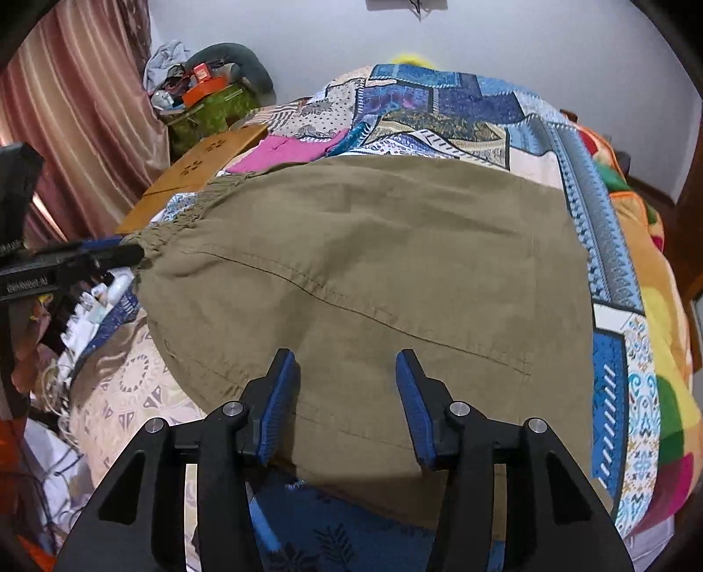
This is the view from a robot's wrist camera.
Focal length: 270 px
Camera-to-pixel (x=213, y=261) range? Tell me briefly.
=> Pixel (x=213, y=261) sits about 15.1cm away.
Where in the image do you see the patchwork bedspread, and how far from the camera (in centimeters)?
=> (x=466, y=106), 47.1cm
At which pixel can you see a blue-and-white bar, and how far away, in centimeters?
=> No blue-and-white bar in view, so I can't say.
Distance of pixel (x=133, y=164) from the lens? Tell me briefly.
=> Pixel (x=133, y=164) sits about 113.3cm away.
